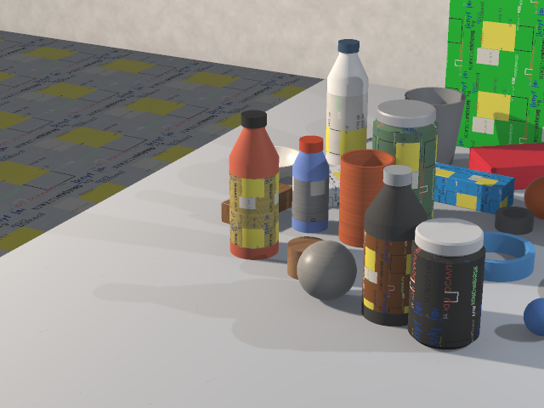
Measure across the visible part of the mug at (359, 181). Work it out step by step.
Real span ~ 11.5 cm
Edge pixels: (339, 237), (371, 150)
Apparent span = sqrt((371 - 339)**2 + (237 - 150)**2) = 93 px
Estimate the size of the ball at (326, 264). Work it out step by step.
Real span ~ 6.4 cm
Edge pixels: (326, 240), (326, 299)
Apparent span = 299 - 240 = 59 px
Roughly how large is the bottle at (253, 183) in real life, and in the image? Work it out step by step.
Real span ~ 17.9 cm
Edge pixels: (253, 110), (253, 259)
Apparent span = 259 - 110 = 149 px
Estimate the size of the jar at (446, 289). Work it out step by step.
Real span ~ 13.6 cm
Edge pixels: (443, 349), (450, 217)
Apparent span = sqrt((450 - 443)**2 + (349 - 217)**2) = 132 px
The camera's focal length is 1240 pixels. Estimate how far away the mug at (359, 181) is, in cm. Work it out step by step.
Distance from the camera = focal length * real span / apparent span = 1240 * 11.5 / 93 = 153.3 cm
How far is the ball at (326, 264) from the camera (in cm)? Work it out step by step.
Distance from the camera = focal length * real span / apparent span = 1240 * 6.4 / 59 = 134.5 cm
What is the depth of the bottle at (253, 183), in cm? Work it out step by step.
Distance from the camera = focal length * real span / apparent span = 1240 * 17.9 / 149 = 149.0 cm
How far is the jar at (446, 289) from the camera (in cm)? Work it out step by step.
Distance from the camera = focal length * real span / apparent span = 1240 * 13.6 / 132 = 127.8 cm
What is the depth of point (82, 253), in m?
1.502
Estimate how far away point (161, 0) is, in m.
4.634
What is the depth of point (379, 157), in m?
1.536
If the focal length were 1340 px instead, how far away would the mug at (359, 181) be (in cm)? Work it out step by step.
Distance from the camera = focal length * real span / apparent span = 1340 * 11.5 / 93 = 165.7 cm
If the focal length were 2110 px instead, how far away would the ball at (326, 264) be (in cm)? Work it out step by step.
Distance from the camera = focal length * real span / apparent span = 2110 * 6.4 / 59 = 228.9 cm
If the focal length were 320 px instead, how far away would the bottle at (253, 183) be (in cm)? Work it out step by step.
Distance from the camera = focal length * real span / apparent span = 320 * 17.9 / 149 = 38.4 cm
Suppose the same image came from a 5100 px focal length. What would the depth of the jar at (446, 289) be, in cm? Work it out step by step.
Distance from the camera = focal length * real span / apparent span = 5100 * 13.6 / 132 = 525.5 cm
